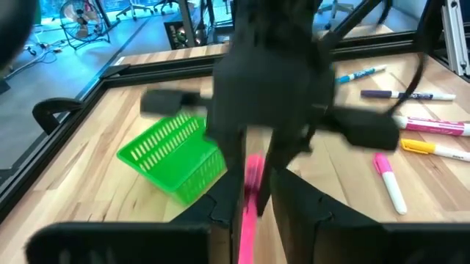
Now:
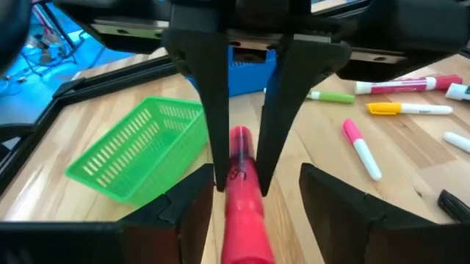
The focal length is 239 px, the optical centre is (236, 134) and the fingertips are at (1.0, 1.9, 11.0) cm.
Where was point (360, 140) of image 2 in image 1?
[390, 173]
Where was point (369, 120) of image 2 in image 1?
[401, 156]
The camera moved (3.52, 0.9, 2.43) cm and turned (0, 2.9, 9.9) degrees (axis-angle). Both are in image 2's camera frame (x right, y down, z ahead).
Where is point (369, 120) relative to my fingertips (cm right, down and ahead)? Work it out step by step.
Match in image 1: (401, 156)
Lens distortion: small
With the camera's turn undone = (401, 156) rotated by (0, -2.9, -9.9) degrees = (385, 129)
Parallax in x = 385 - 369 = 16 px
Pixels from centre = 385 - 236 = 149 px
Depth = (focal length * move right - pixels from centre * move ahead) / parallax = (239 * 3.52 - 149 * 2.43) / 16 = (841.28 - 362.07) / 16 = 479.21 / 16 = 30.0 cm
Right of the camera = (x - centre x) * depth / focal length = (369 - 236) * 30.0 / 239 = 16.7 cm
Down from the camera = (y - centre y) * depth / focal length = (120 - 134) * 30.0 / 239 = -1.8 cm
Offset = (right, down, depth) - fingertips = (16.7, -1.8, 30.0) - (1.0, 1.9, 11.0) = (15.7, -3.7, 19.0) cm
Between the fingers? no
